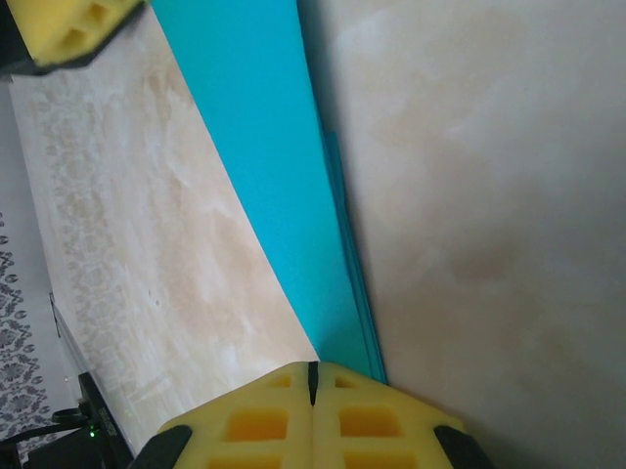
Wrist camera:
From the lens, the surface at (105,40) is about 12.9 cm away.
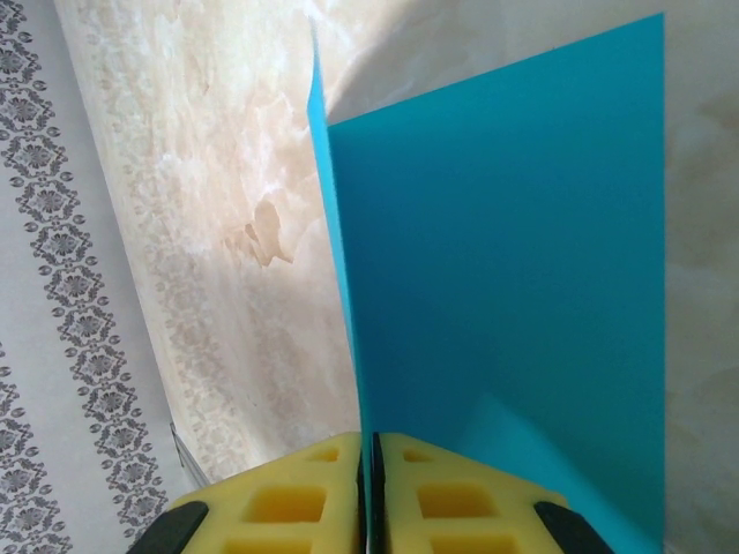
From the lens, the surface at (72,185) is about 62.0 cm away.
